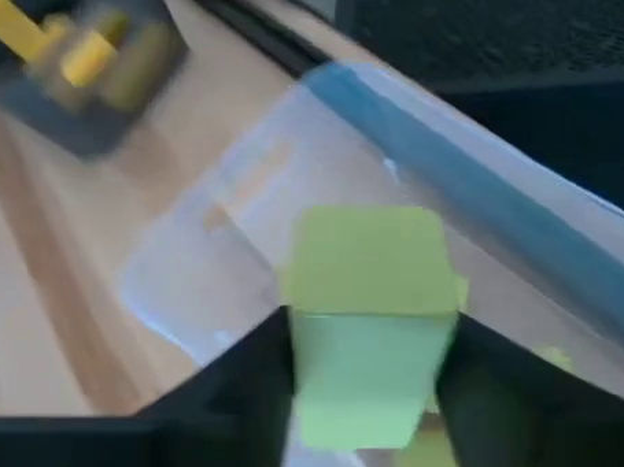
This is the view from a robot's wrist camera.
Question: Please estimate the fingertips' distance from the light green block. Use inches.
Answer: 1.1 in

